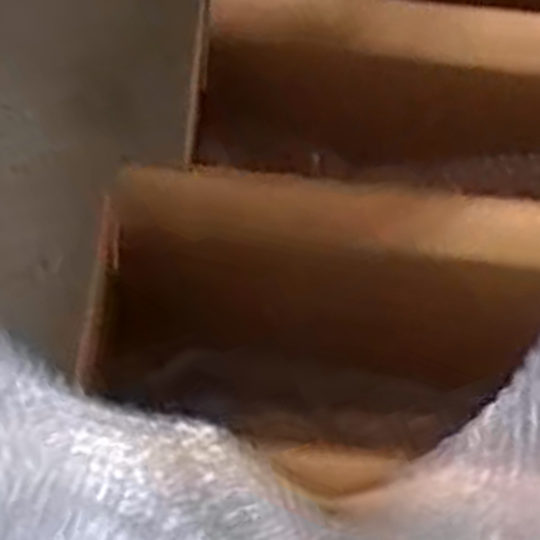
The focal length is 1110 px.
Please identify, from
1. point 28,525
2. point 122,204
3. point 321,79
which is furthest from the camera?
point 321,79

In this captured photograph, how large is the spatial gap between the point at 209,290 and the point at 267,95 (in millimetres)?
227

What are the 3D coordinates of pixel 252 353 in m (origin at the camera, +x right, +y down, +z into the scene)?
(-0.012, 0.056, 0.739)

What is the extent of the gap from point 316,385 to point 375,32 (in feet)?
0.801

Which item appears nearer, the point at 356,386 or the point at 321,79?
the point at 356,386

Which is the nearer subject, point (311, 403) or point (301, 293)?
point (301, 293)

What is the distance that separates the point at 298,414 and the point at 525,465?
0.317 meters

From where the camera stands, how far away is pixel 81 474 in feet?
1.579

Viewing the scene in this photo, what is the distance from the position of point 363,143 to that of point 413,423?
0.698 ft

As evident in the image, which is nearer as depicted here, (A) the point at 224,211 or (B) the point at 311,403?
(A) the point at 224,211

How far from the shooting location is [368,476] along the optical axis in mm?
544

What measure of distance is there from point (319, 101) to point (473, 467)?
0.423 meters

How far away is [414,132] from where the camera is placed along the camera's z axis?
2.763ft

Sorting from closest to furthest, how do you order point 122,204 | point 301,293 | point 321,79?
point 122,204 < point 301,293 < point 321,79

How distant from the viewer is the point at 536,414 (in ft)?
1.619

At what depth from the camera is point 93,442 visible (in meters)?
0.501

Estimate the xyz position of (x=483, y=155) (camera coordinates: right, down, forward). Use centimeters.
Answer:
(16.1, -8.5, 85.1)

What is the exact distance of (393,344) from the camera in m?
0.733

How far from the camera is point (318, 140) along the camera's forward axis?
0.835 m

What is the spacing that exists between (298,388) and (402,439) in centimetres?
8.9

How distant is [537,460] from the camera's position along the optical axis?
1.566 feet

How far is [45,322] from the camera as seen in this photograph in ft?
2.803

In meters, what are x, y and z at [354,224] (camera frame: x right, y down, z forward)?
(0.050, -0.026, 0.657)
